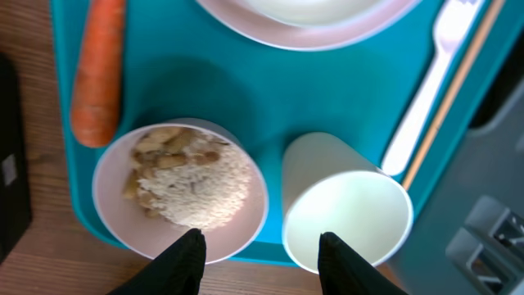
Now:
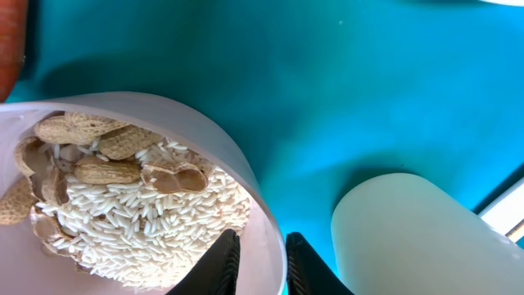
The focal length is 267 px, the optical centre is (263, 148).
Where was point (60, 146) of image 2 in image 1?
[147, 153]
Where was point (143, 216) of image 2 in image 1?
[192, 182]
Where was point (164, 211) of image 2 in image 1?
[202, 177]
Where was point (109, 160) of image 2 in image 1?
[171, 154]
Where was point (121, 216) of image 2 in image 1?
[182, 183]
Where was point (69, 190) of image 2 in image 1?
[155, 173]
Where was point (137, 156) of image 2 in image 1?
[183, 150]
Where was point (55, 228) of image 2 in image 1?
[150, 196]
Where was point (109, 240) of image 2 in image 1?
[178, 197]
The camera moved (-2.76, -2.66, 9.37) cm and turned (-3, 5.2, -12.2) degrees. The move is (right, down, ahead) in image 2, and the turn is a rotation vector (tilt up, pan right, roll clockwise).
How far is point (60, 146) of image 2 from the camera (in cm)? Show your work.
In image 1: (147, 153)
Lens distortion: small
Corrected for the turn = (147, 153) rotated by (3, -5.2, 12.2) degrees = (120, 111)
Parallax in x = 120 - 60 = 60 px
Pixels from centre = 120 - 263 = -143 px
Depth = (focal length * move right - pixels from centre * move ahead) / parallax = (267 * (-2.76) - (-143) * 9.37) / 60 = (-736.92 - (-1339.91)) / 60 = 602.99 / 60 = 10.0 cm
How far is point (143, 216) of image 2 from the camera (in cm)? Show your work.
In image 1: (192, 182)
Lens distortion: small
Corrected for the turn = (192, 182) rotated by (3, -5.2, 12.2) degrees = (162, 150)
Parallax in y = 150 - 216 = -66 px
Pixels from centre = 150 - 148 = 2 px
Depth = (focal length * move down - pixels from centre * move ahead) / parallax = (267 * (-2.66) - 2 * 9.37) / (-66) = (-710.22 - 18.74) / (-66) = -728.96 / (-66) = 11.0 cm
